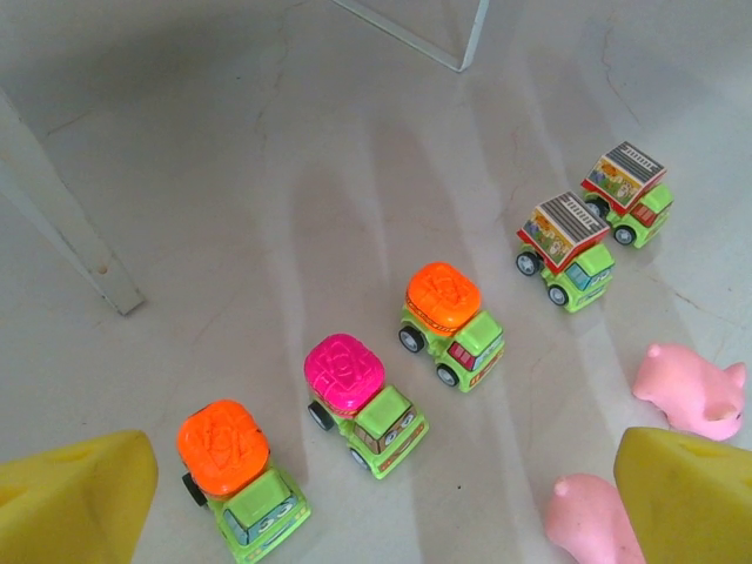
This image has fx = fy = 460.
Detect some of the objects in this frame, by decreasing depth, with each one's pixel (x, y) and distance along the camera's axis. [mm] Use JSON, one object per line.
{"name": "white metal frame", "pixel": [397, 31], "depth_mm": 364}
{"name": "green toy truck", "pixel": [624, 187], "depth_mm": 250}
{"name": "green toy truck", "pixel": [562, 240], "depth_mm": 218}
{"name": "pink toy pig", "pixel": [697, 396], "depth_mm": 192}
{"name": "green toy truck", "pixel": [442, 311], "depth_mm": 188}
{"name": "green toy truck", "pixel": [380, 425], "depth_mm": 165}
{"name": "pink toy pig", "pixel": [586, 517], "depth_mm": 160}
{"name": "green toy truck", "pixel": [255, 505], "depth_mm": 147}
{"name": "white metal frame", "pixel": [39, 190], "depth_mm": 144}

